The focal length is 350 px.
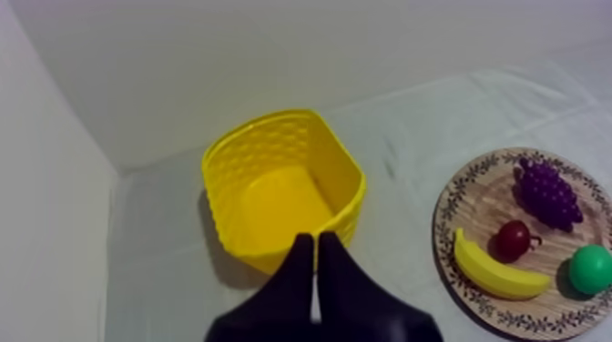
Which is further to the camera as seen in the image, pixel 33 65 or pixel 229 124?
pixel 229 124

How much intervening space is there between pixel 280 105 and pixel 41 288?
20.67 inches

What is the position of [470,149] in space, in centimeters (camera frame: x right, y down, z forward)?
(28.3, -4.1, 55.8)

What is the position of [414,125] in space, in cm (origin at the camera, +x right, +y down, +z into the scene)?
(20.0, -8.7, 62.0)

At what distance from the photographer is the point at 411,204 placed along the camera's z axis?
0.515 meters

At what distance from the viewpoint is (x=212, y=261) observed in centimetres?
51.5

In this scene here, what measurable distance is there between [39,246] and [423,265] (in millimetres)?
542

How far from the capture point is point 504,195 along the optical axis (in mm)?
484

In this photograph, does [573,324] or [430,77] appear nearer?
[573,324]

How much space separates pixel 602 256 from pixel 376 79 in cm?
51.4

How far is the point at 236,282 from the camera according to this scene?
0.485 metres

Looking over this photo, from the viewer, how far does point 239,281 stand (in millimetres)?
485

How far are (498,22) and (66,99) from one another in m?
0.891

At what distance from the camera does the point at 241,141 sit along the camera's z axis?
21.51 inches

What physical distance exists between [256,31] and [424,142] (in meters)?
0.348

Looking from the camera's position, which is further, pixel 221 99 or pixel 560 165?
pixel 221 99

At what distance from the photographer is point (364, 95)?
2.257 ft

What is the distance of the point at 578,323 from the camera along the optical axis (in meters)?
0.322

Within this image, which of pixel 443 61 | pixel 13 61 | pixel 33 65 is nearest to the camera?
pixel 13 61

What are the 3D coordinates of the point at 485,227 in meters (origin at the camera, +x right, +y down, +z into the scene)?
(0.261, 0.079, 0.458)

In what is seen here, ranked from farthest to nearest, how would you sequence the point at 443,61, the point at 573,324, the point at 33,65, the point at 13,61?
1. the point at 443,61
2. the point at 33,65
3. the point at 13,61
4. the point at 573,324

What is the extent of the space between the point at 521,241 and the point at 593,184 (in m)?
0.212

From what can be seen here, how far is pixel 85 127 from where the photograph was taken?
1.955 feet
